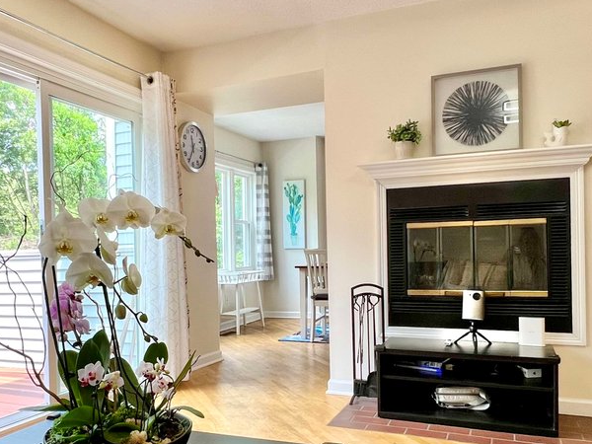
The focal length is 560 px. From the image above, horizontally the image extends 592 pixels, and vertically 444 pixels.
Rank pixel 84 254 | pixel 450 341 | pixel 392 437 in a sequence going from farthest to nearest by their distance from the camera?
pixel 450 341
pixel 392 437
pixel 84 254

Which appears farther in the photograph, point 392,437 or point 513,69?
point 513,69

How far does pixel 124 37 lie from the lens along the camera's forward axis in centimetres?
416

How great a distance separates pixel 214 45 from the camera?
4.43 m

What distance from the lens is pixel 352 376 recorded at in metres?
3.68

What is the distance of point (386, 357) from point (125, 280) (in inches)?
89.5

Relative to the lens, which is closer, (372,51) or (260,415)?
(260,415)

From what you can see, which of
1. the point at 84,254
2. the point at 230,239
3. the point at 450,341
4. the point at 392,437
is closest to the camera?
the point at 84,254

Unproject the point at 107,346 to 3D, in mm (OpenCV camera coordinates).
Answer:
(-445, 297, 1274)

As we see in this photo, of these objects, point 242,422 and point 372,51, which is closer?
point 242,422

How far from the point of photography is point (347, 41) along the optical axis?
3.94 m

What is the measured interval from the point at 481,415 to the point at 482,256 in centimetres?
99

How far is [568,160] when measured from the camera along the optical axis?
10.9 feet

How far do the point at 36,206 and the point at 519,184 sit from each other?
285cm

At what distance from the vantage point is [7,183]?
311 centimetres

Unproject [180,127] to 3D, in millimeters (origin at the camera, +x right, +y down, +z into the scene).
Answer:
(-929, -716, 4603)

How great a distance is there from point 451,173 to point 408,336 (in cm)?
105

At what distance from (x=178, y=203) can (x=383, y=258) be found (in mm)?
1603

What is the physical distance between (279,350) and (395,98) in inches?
108

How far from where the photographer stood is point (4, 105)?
3199 millimetres

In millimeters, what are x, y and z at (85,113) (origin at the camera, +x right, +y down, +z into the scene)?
(-1416, -695, 3868)

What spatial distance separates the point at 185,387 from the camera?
3.94 meters

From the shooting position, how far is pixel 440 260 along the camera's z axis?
358 centimetres
